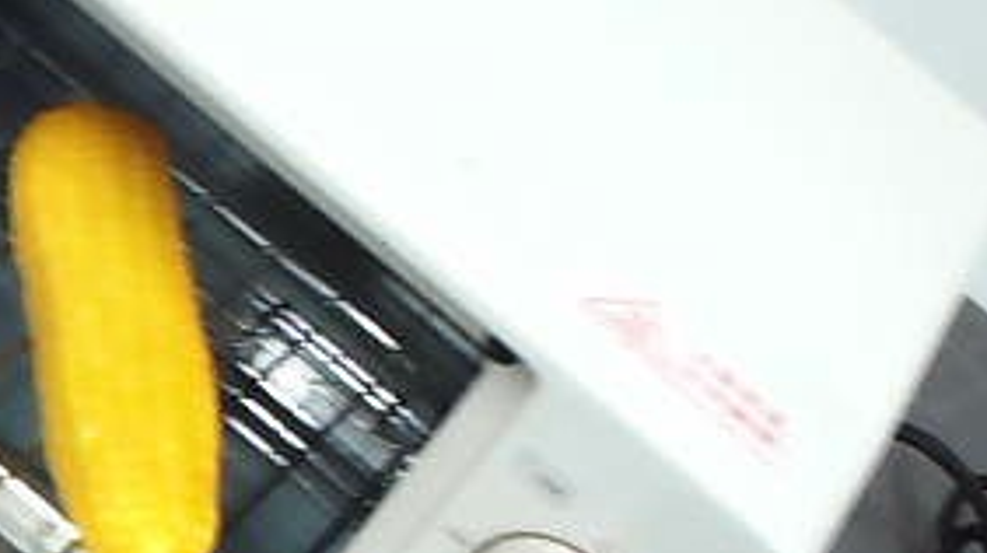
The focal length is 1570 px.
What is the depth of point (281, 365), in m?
0.497
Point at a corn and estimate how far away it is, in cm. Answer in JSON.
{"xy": [124, 362], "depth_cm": 35.8}
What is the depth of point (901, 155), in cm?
40.6
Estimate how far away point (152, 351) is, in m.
0.361
